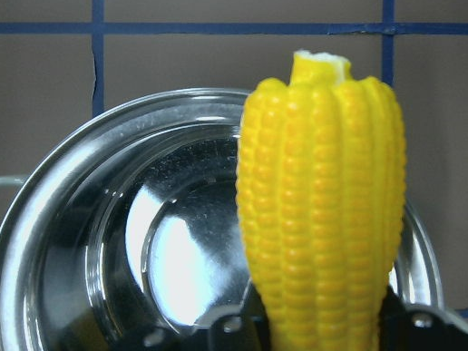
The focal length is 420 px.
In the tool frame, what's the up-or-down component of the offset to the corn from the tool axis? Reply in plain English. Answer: Jog 49 millimetres up.
